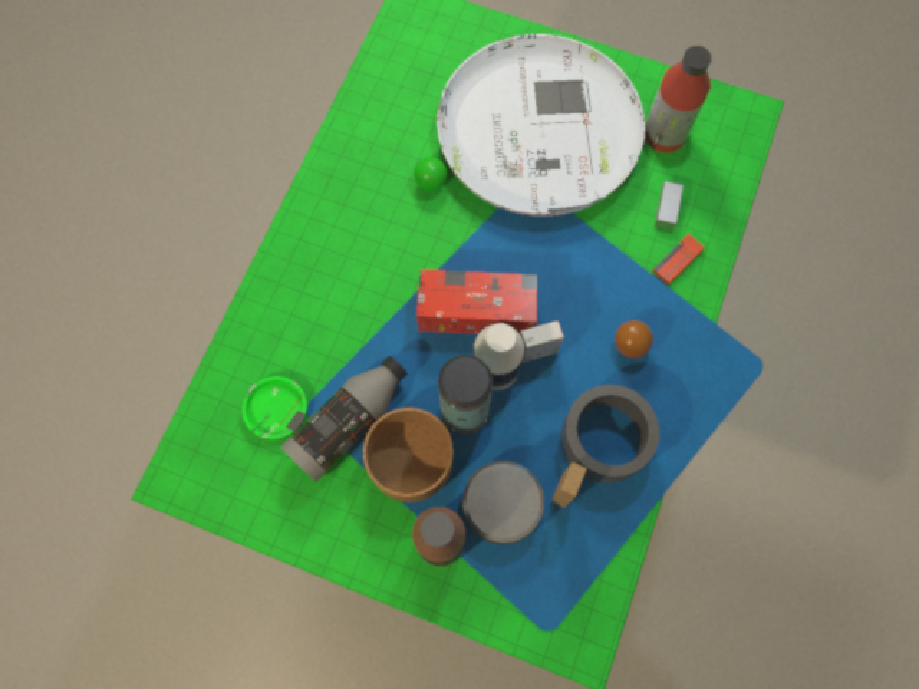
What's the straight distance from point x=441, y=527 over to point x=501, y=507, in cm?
13
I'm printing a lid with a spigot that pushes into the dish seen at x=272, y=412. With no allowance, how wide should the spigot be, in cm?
6
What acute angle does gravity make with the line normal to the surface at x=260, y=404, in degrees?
1
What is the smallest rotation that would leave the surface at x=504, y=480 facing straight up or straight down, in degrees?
0
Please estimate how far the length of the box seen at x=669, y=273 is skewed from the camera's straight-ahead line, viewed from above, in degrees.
45
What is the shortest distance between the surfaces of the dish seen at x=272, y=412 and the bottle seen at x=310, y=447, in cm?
1
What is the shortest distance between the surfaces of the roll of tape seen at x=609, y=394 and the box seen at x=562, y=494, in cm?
1
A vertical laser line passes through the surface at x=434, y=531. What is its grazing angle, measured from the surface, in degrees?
90
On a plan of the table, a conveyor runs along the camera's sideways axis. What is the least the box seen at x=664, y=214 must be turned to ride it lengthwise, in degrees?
76
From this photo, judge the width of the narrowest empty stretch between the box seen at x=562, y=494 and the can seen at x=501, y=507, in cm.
1
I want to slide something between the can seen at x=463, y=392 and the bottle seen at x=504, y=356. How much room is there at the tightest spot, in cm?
1
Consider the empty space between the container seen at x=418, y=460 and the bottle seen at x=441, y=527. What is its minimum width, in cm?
2
